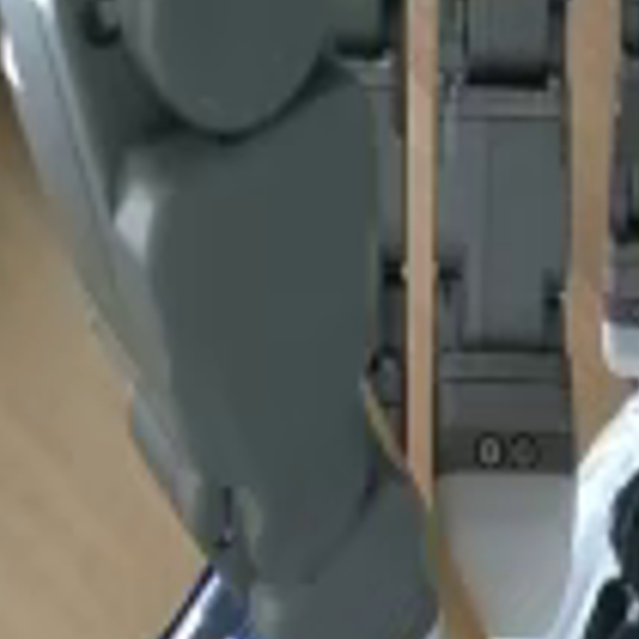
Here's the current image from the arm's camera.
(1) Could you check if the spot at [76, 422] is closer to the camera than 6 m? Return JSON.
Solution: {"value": true}
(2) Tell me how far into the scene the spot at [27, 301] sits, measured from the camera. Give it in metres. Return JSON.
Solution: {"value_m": 2.60}
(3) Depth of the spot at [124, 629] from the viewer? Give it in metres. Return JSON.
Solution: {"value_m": 2.45}
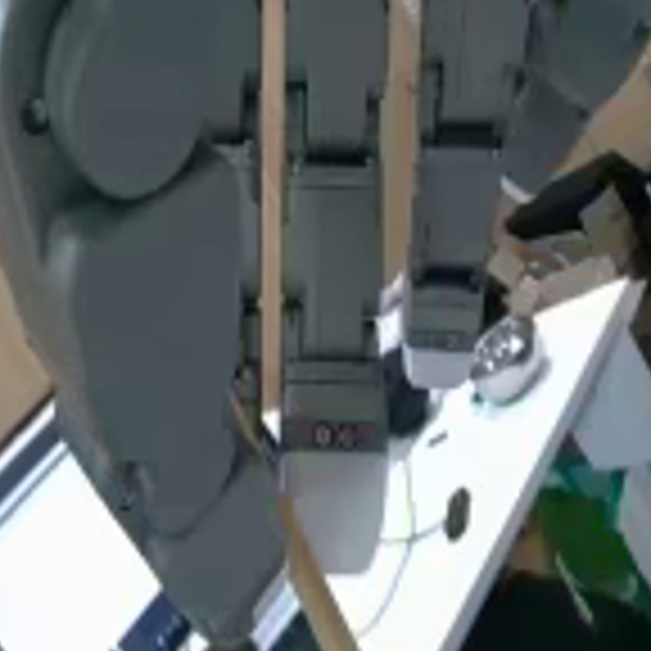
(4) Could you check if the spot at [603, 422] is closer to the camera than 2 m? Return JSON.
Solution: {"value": true}
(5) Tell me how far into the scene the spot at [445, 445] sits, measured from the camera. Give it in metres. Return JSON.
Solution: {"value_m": 0.91}
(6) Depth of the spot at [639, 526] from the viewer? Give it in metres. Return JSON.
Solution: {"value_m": 1.06}
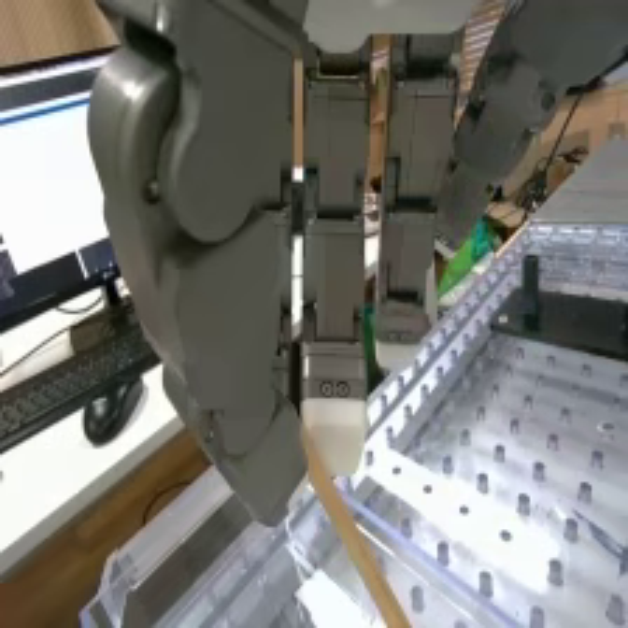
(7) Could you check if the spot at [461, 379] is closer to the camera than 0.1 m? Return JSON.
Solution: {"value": false}
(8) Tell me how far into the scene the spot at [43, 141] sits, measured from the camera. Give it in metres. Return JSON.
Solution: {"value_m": 0.72}
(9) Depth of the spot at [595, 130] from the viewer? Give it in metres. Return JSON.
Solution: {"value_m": 2.61}
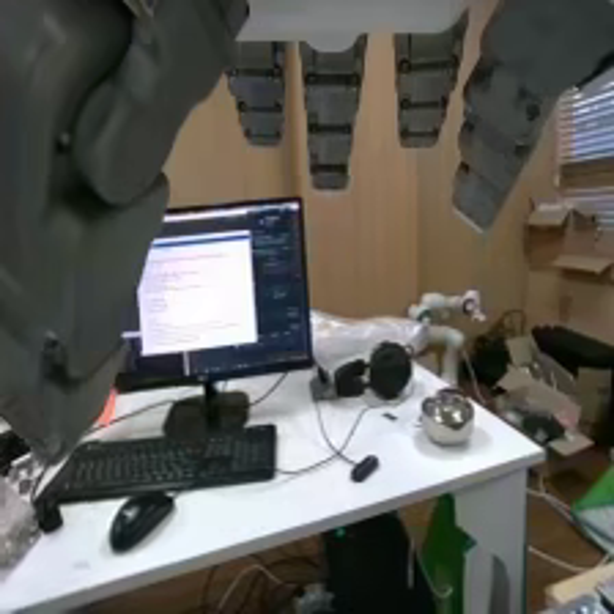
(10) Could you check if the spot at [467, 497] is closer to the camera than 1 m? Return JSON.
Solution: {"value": true}
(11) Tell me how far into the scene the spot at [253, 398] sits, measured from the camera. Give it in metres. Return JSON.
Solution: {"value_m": 1.03}
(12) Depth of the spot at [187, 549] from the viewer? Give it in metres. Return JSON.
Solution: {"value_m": 0.58}
